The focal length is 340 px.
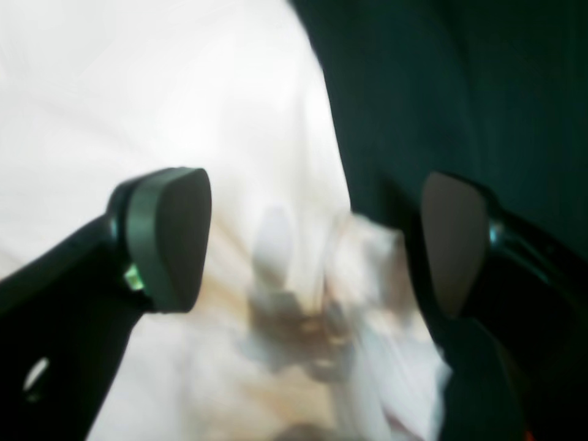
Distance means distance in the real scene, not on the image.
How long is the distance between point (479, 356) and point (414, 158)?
0.133 metres

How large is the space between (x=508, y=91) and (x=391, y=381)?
0.191 m

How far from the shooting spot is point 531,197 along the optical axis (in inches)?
7.85

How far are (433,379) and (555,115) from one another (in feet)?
0.587

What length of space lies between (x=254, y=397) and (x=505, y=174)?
0.223 meters

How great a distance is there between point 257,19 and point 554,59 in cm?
18.3

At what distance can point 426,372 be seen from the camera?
205mm

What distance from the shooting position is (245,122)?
22.2 centimetres

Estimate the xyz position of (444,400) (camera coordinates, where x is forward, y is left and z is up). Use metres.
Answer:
(0.210, -0.097, -0.116)

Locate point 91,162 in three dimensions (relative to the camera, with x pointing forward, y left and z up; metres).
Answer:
(0.234, 0.136, 0.039)

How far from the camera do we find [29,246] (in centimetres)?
23.9

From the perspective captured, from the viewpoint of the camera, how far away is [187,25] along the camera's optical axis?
217mm

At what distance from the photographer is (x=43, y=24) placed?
22.1 cm

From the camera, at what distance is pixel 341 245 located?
212 millimetres

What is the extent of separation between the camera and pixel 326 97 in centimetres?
21.4

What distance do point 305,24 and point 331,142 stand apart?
0.245 feet

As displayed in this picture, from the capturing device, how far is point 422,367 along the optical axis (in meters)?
0.205

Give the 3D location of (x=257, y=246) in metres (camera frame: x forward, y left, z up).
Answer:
(0.226, 0.024, -0.017)
